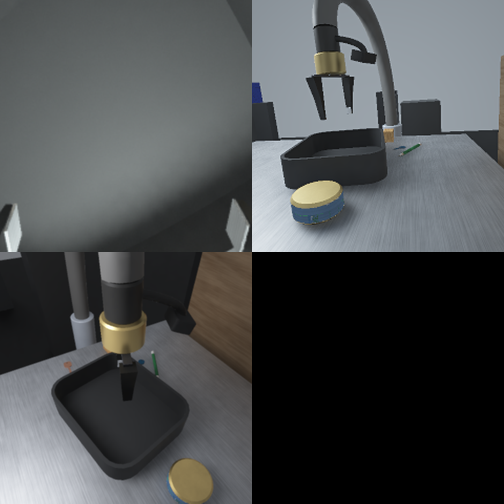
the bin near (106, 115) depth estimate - 26.6 centimetres
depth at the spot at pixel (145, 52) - 25.1 centimetres
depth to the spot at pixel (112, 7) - 23.8 centimetres
